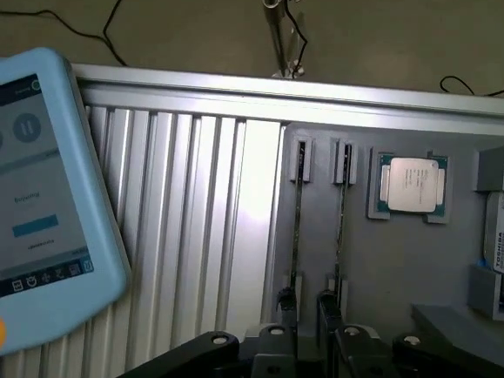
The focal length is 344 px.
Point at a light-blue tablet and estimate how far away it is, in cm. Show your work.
Pixel: (43, 198)
Edges: (65, 59), (65, 334)
Size in pixels = 334 - 59 = 275 px
Actual size ≈ 22.1 cm
Depth = focal length × actual size / size in pixels = 344 × 22.1 / 275 = 27.6 cm
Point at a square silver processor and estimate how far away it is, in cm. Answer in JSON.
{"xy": [411, 186], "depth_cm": 26.7}
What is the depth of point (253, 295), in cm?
30.0
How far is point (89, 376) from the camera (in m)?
0.310
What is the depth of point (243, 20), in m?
1.159
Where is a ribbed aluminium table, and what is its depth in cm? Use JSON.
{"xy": [201, 214], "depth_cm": 30.3}
